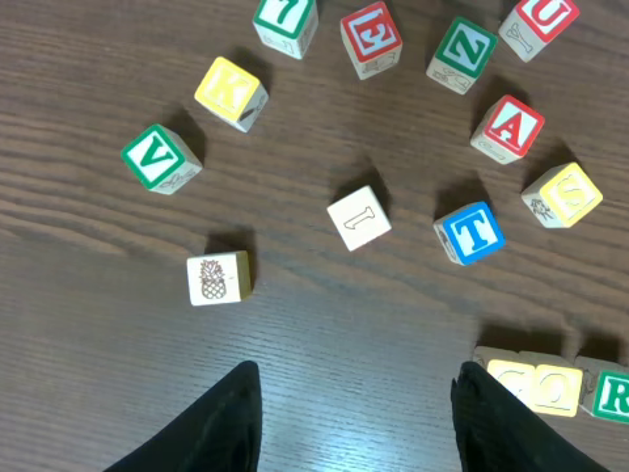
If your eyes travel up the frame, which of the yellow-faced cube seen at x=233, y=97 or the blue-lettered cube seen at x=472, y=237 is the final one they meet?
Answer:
the yellow-faced cube
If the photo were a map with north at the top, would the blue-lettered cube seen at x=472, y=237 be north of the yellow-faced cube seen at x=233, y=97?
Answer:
no
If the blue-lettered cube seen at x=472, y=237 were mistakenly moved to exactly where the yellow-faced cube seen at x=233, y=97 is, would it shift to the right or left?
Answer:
left
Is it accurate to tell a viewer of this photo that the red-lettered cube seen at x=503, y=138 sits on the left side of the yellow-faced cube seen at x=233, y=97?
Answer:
no
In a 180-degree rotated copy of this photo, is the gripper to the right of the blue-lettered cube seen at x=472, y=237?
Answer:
yes
